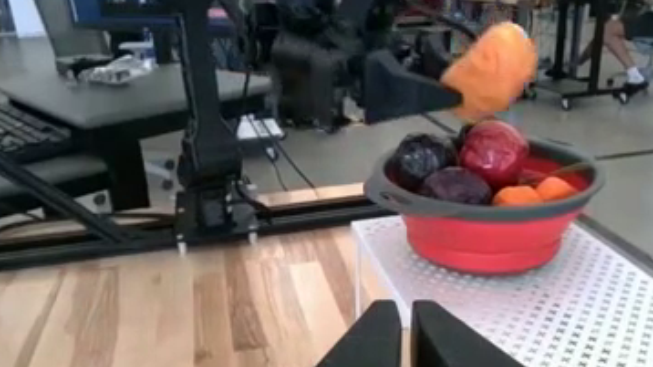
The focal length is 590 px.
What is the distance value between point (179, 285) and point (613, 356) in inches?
22.34

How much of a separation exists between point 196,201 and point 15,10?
511.7 centimetres

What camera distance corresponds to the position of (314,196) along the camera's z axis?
1.045 meters

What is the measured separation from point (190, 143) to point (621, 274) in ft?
1.957

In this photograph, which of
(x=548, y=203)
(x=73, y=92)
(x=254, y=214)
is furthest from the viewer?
(x=73, y=92)

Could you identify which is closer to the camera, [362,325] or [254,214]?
[362,325]

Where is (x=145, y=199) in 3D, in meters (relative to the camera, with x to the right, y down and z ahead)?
(-0.353, 0.034, 1.168)

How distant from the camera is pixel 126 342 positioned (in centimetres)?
68.2

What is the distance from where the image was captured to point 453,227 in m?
0.471

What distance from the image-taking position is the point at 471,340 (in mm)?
84

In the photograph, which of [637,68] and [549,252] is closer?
[549,252]

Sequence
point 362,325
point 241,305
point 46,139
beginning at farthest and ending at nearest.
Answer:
point 46,139 → point 241,305 → point 362,325

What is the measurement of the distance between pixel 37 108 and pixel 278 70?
0.863m

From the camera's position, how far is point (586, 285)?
0.482 meters

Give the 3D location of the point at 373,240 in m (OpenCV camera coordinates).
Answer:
(0.047, 0.057, 0.583)

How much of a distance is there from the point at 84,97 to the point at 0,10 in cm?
477.7

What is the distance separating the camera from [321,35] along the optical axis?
55.1 cm

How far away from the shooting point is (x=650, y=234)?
104.33 inches

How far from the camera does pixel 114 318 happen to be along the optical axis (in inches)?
28.74

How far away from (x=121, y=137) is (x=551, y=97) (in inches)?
178.87

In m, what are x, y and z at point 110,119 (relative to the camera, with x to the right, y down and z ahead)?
(-0.395, -0.115, 1.106)

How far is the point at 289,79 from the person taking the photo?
56.7 centimetres
